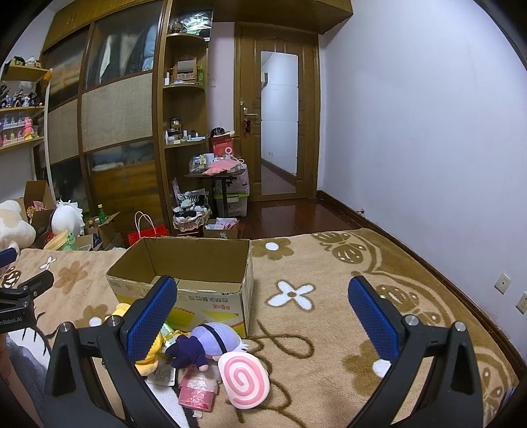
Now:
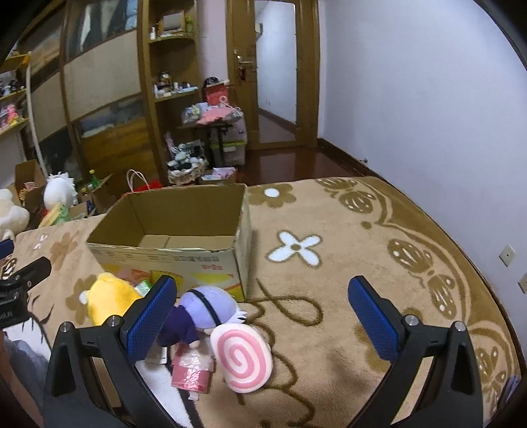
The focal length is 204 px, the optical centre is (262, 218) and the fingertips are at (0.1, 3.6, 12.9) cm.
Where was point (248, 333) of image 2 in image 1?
[250, 359]
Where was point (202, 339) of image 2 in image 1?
[209, 365]
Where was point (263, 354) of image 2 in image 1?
[263, 377]
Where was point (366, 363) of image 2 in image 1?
[353, 389]
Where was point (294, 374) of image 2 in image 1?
[288, 398]
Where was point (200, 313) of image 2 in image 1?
[209, 342]
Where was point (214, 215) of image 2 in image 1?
[222, 264]
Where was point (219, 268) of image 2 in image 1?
[227, 308]
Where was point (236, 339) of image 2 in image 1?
[240, 364]
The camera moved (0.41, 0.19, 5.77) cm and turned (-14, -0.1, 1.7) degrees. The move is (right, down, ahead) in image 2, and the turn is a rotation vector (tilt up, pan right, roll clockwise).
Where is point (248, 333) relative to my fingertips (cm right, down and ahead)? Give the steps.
Same point in image 1: (250, 359)
Lens distortion: too large to triangulate
Estimated depth ~ 18.1 cm
Right of the camera ~ -1.4 cm
Down from the camera ~ 11.5 cm
Offset = (right, down, depth) - fingertips = (-1.4, 11.5, 18.1) - (0.1, 3.6, 12.9) = (-1.5, 7.9, 5.2) cm
Would closing now pinch that exact spot? no
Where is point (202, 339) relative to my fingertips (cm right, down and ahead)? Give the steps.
Same point in image 1: (209, 365)
Lens distortion: too large to triangulate
Estimated depth ~ 20.7 cm
Right of the camera ~ -7.4 cm
Down from the camera ~ 14.7 cm
Offset = (right, down, depth) - fingertips = (-7.4, 14.7, 20.7) - (0.1, 3.6, 12.9) = (-7.5, 11.1, 7.8) cm
Would closing now pinch that exact spot? no
